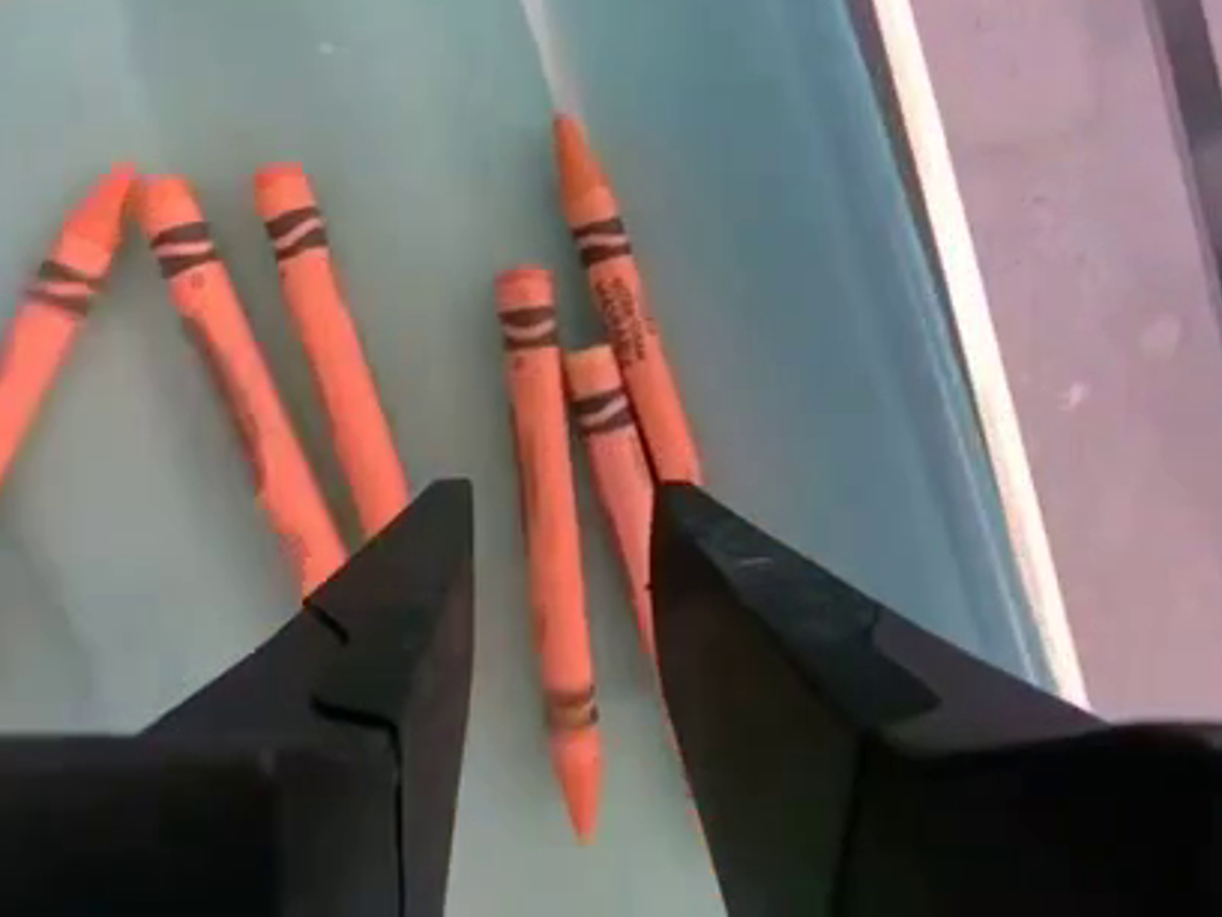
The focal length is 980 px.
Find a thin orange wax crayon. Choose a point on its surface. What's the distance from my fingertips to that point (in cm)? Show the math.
Where the fingertips would meet: pixel (579, 539), depth ≈ 10.9 cm
Thin orange wax crayon: pixel (525, 289), depth ≈ 15.5 cm
Ahead = object depth − fingertip depth = 15.5 − 10.9 = 4.6 cm
Right of the fingertips ≈ -0.4 cm
Down from the fingertips ≈ -3.2 cm
Total distance = √(ahead² + right² + down²) = √(4.6² + (-0.4)² + (-3.2)²) = 5.6 cm
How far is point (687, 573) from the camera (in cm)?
9.0
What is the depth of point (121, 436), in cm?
14.8
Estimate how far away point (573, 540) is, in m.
0.156
